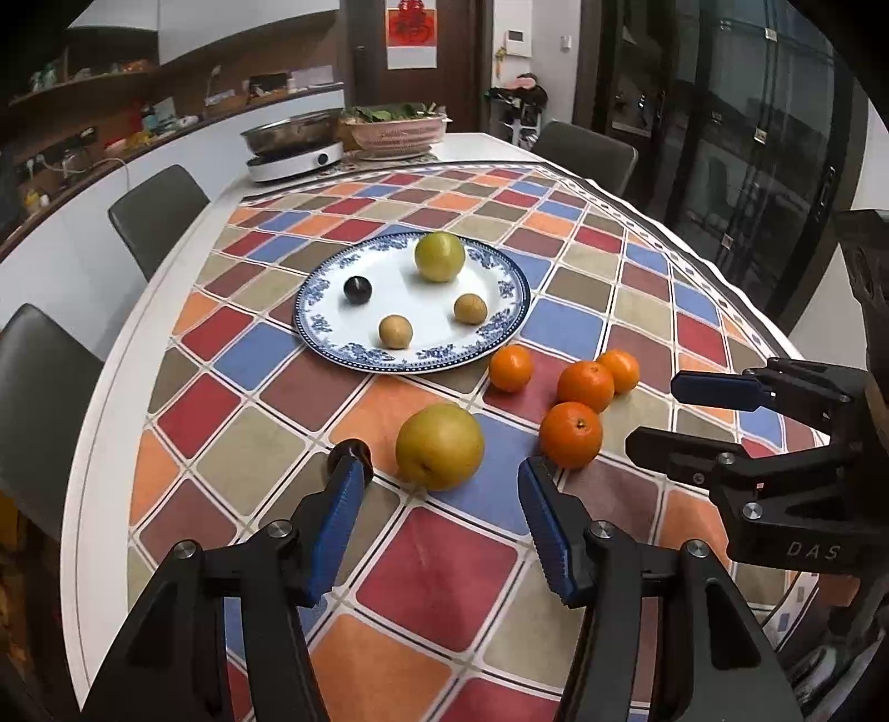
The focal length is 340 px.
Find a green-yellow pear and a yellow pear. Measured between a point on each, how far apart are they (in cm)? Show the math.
Green-yellow pear: at (439, 256), depth ≈ 29.4 cm
Yellow pear: at (439, 446), depth ≈ 16.6 cm
Gap in the image plane ≈ 14.3 cm
Depth gap = 29.4 - 16.6 = 12.8 cm
Straight-line distance = √(gap in the image plane² + depth gap²) = √(14.3² + 12.8²) = 19.2 cm
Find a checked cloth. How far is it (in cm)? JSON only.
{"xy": [445, 583], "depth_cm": 15.7}
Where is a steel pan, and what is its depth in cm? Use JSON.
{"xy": [293, 135], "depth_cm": 56.1}
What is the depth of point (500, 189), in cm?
53.6
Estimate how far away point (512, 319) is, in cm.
27.4
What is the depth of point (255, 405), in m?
0.233
